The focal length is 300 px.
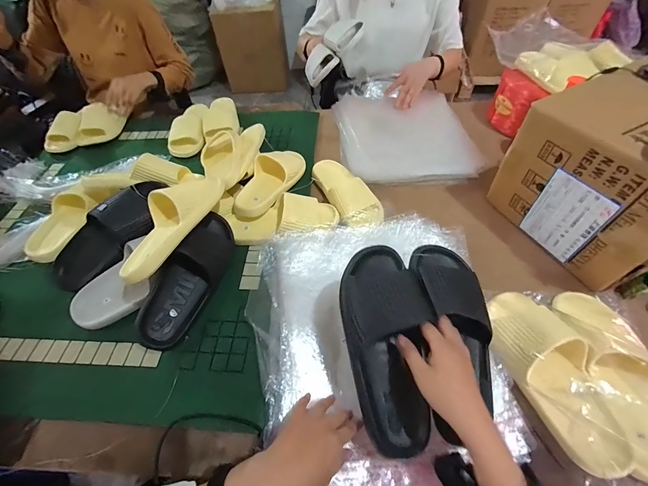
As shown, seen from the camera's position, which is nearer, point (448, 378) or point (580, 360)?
point (448, 378)

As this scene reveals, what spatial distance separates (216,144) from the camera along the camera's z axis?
724 mm

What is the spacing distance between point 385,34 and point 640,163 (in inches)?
32.38

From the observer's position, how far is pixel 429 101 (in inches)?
36.06

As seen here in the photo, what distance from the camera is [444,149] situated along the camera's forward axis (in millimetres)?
789

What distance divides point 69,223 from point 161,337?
14.94 inches

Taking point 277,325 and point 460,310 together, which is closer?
point 460,310

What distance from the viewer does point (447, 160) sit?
762 millimetres

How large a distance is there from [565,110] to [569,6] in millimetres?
1664

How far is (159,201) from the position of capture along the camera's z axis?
1.800 feet

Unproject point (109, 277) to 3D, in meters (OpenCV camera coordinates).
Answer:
(-0.403, 0.064, 0.566)

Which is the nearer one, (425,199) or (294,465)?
(294,465)

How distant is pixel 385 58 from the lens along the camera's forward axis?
1.004 metres

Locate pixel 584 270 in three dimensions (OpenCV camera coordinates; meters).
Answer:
(0.471, 0.050, 0.546)

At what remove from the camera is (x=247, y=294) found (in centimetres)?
57.3

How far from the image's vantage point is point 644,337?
52.2 cm

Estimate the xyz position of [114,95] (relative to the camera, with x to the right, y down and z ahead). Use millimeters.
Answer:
(-606, -425, 874)

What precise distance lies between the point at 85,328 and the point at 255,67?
6.302ft

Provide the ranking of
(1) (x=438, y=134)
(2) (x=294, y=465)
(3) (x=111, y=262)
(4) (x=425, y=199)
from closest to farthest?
(2) (x=294, y=465), (3) (x=111, y=262), (4) (x=425, y=199), (1) (x=438, y=134)

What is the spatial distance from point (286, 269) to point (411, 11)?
0.916m

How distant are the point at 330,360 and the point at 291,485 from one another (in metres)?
0.185

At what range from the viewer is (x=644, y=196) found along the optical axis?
424 mm

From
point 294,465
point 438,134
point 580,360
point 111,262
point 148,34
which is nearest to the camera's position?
point 294,465
